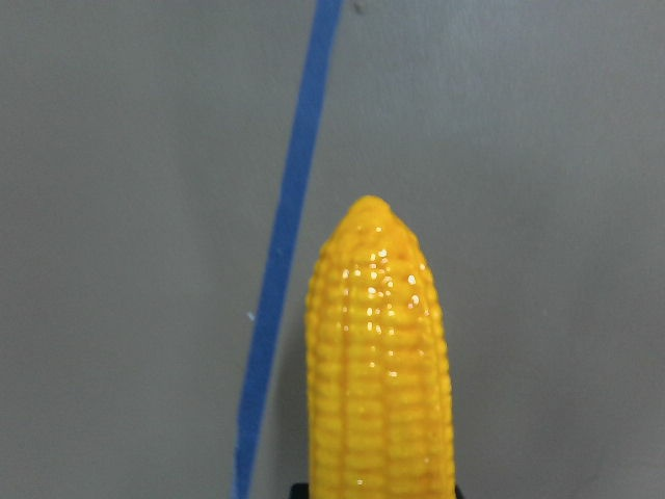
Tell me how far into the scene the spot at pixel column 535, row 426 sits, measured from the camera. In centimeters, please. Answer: 18.9
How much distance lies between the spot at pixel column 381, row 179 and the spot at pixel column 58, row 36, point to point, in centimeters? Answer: 14.1
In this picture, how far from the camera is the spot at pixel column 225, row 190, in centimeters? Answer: 19.0
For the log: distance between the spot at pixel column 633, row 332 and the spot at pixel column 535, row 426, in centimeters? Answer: 5.3
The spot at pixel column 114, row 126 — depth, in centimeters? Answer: 19.1
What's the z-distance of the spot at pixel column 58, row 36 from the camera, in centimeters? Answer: 19.1
